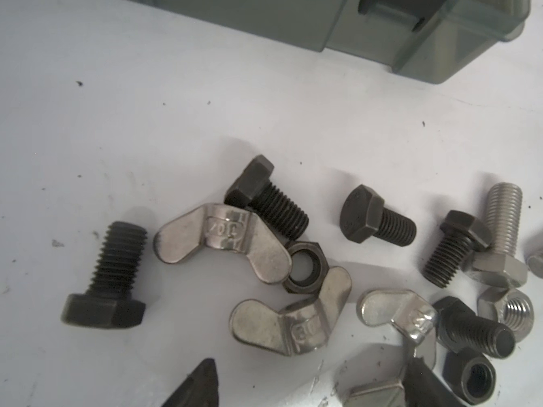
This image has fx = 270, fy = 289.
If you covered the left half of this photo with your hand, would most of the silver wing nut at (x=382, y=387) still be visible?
Yes.
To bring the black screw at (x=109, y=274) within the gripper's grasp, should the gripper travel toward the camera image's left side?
Yes.
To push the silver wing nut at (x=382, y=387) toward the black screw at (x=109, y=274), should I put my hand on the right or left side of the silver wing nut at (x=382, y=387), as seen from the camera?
Right.
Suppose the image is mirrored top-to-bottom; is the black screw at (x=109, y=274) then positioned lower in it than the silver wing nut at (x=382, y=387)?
Yes.
